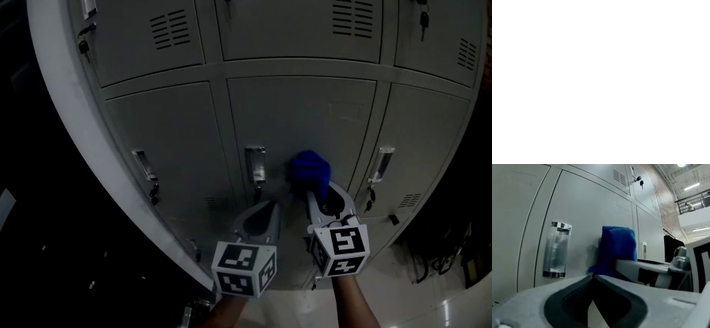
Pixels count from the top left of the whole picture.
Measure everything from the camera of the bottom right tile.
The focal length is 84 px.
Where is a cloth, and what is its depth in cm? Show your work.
Pixel: (616, 251)
Edges: (598, 247), (637, 259)
Span in pixels = √((637 - 598)² + (259 - 247)²) = 41 px
Physical span ≈ 7.9 cm
Distance = focal length × physical span / span in pixels = 84 × 7.9 / 41 = 16.2 cm
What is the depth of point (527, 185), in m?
0.136
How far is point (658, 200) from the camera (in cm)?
168.6
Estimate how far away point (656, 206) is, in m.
0.442
